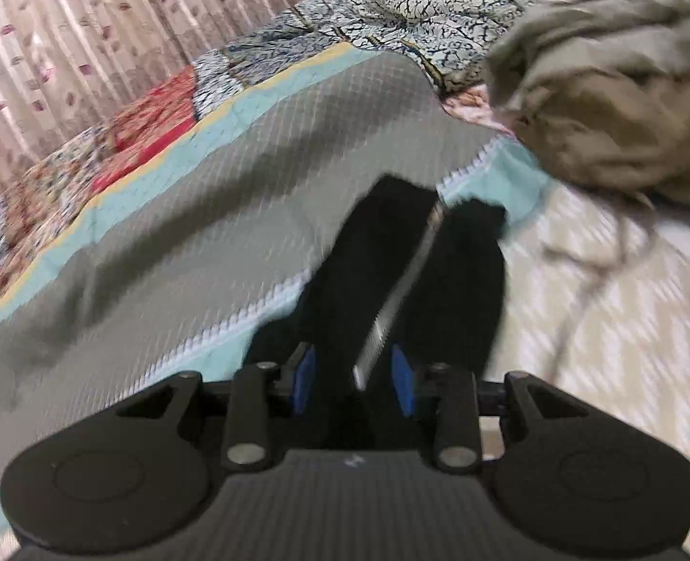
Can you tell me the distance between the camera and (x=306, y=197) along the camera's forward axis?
37.2cm

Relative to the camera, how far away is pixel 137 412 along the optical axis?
2.80 inches

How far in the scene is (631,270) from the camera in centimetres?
18.5

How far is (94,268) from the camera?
0.370m

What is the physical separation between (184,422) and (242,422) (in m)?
0.014

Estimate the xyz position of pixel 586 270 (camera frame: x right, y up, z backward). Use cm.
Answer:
(16.0, 0.6, -20.1)

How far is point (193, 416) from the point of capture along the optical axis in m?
0.074

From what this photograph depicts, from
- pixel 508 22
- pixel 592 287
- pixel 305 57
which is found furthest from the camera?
pixel 305 57

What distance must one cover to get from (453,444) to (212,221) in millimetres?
381

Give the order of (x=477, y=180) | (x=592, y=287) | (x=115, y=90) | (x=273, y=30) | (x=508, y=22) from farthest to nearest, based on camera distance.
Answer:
(x=115, y=90)
(x=273, y=30)
(x=508, y=22)
(x=477, y=180)
(x=592, y=287)

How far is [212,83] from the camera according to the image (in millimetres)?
543

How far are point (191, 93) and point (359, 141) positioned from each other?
0.472 meters

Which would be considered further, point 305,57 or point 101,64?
point 101,64

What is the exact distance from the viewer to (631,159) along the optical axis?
173 mm

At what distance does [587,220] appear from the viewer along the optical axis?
0.217 meters

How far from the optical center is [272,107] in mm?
384

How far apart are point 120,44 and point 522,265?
1.108m

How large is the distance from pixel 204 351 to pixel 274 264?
10.1 cm

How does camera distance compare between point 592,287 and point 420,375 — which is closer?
point 420,375

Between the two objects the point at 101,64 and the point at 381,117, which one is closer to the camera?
the point at 381,117

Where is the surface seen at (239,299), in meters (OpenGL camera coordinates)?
(-0.095, -0.017, -0.317)

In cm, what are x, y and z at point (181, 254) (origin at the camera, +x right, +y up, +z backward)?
(-18.6, 2.8, -38.0)

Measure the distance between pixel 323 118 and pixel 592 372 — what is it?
0.362m
